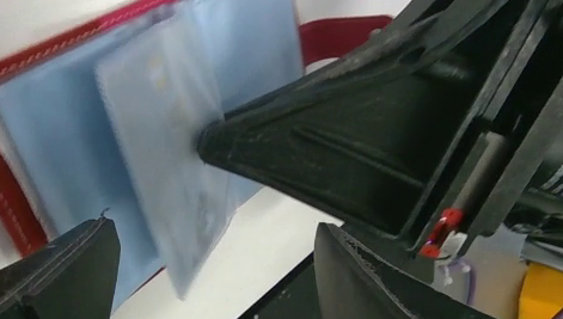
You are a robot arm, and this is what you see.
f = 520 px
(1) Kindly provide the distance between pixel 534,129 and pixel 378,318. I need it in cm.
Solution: 11.1cm
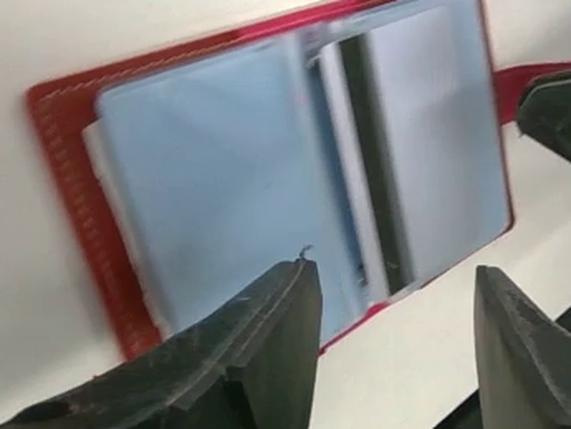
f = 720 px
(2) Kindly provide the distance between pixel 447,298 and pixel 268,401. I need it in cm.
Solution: 17.8cm
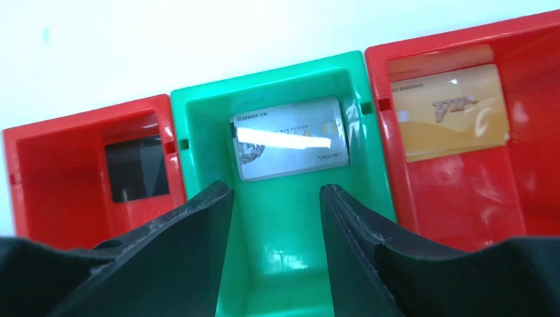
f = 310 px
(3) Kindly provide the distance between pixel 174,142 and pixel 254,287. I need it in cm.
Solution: 13.8cm
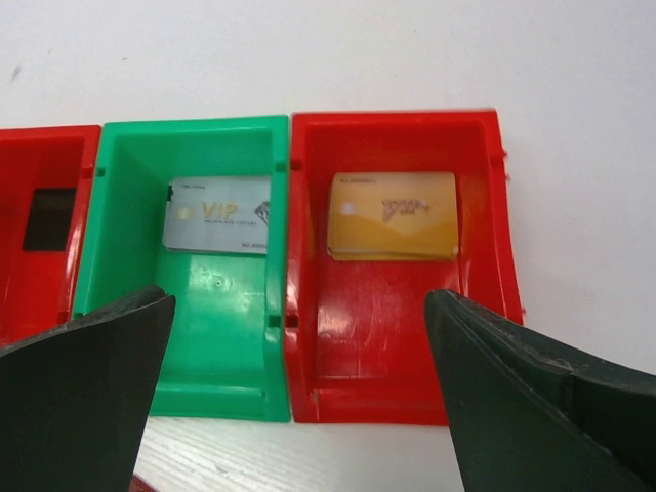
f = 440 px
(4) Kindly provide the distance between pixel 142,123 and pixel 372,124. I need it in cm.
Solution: 14.2cm
